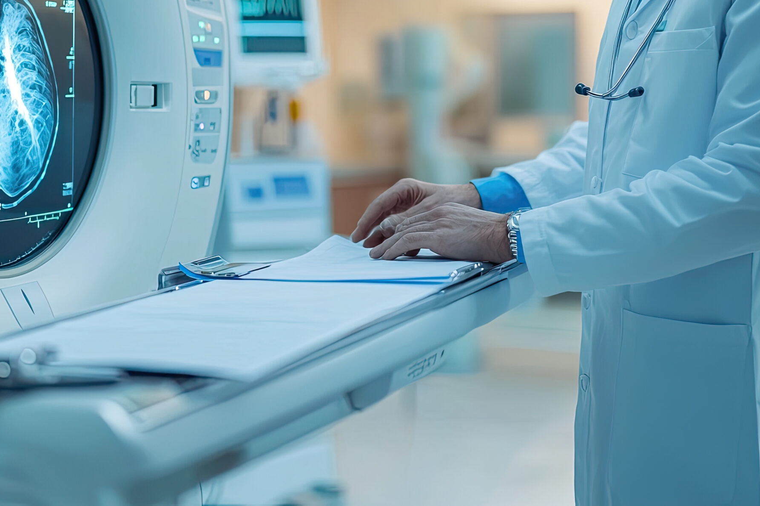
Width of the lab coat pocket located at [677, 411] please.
Approx. 0.14 m
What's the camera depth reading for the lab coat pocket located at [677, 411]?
Approx. 1.55 m
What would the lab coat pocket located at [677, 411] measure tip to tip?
Approx. 0.20 m
